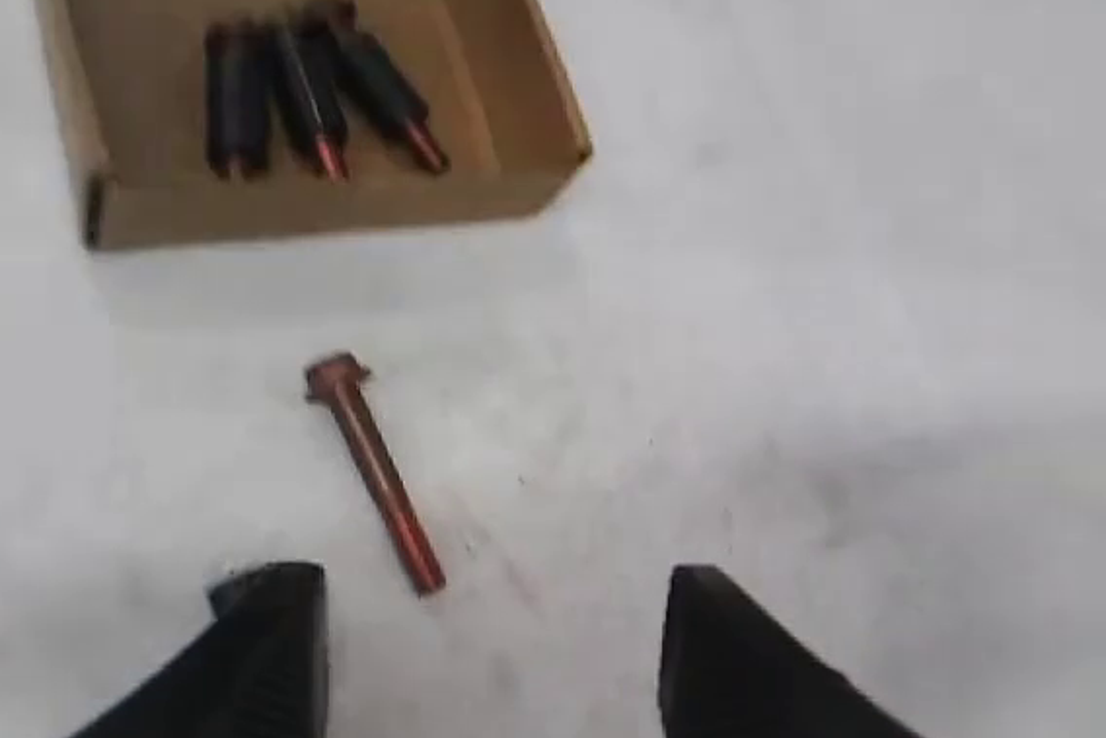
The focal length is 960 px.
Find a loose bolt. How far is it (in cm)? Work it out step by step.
Pixel: (376, 470)
Edge pixels: (323, 359), (445, 576)
Apparent span = √((445 − 323)² + (576 − 359)²) = 249 px
Physical span ≈ 7.3 cm
Distance from the camera = focal length × physical span / apparent span = 960 × 7.3 / 249 = 28.1 cm
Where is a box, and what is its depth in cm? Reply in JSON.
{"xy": [330, 207], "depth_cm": 29.5}
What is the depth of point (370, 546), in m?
0.274
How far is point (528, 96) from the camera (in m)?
0.347
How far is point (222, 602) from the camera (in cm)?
25.0
